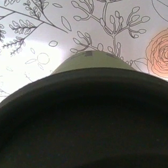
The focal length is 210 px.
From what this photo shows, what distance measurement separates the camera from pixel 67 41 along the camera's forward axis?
6.16 inches

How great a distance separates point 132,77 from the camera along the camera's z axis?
6.1 cm

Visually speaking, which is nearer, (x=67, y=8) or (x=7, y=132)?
(x=7, y=132)

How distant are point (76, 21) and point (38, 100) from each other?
0.102 m

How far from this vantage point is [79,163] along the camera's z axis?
0.156 ft

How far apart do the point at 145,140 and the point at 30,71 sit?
12.9 centimetres

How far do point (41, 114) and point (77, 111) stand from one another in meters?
0.012

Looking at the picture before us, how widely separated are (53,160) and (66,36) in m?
0.118

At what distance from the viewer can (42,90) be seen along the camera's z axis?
6.1 cm

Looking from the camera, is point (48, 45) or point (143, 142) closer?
point (143, 142)

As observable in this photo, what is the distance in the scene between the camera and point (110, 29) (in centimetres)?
15.3

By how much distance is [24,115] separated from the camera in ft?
0.213

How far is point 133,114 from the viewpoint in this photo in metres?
0.060

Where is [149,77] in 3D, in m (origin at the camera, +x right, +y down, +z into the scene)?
(0.020, -0.002, 0.062)

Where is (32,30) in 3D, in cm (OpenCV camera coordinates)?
(-3.7, -3.8, 15.4)

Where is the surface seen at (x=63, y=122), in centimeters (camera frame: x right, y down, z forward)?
(-0.6, 1.1, 5.8)

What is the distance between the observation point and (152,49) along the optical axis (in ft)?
0.515

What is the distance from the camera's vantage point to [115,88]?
2.39 inches

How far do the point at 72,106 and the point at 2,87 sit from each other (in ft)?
0.406

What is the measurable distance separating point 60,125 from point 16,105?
0.016 metres
